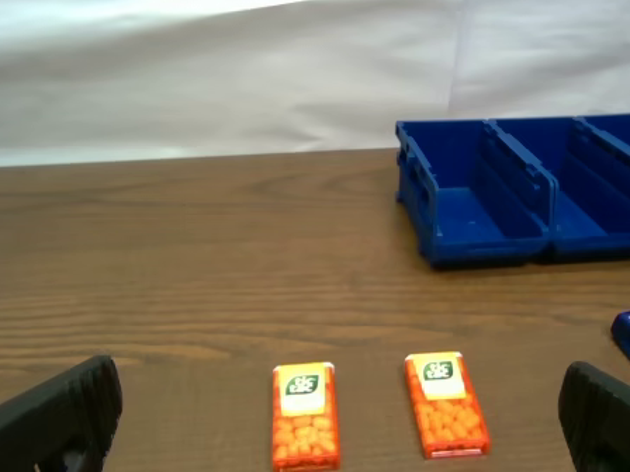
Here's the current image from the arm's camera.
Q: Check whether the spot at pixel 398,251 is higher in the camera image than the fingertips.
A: yes
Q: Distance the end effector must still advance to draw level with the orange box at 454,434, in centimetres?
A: roughly 10.6 cm
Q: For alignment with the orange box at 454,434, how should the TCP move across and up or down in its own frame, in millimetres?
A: right by 63 mm, down by 146 mm
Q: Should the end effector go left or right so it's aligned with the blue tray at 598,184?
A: right
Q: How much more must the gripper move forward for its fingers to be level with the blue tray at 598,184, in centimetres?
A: roughly 36.1 cm
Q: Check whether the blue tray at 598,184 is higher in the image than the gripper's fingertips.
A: yes
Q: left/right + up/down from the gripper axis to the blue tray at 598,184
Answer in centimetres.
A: right by 24.1 cm, down by 9.4 cm
